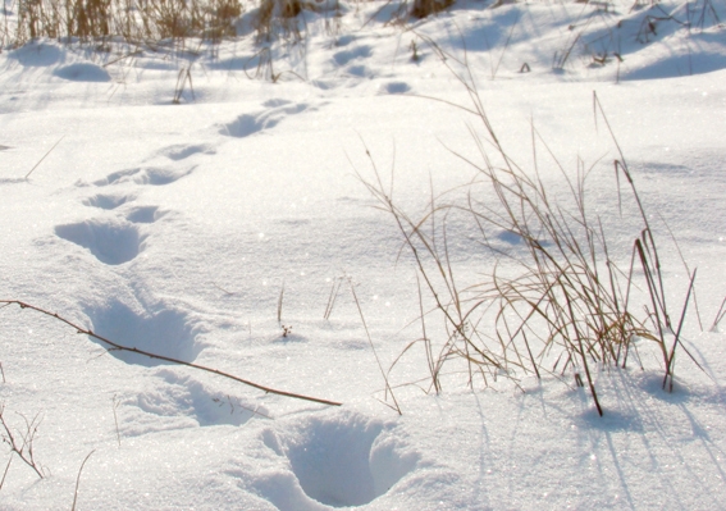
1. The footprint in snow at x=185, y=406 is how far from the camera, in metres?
1.211
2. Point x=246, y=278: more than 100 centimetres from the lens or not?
yes
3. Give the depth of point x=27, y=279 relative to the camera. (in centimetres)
145.3
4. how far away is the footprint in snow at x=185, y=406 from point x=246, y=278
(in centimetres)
38.1
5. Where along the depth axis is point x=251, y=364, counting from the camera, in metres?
1.290
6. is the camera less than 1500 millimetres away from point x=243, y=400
yes
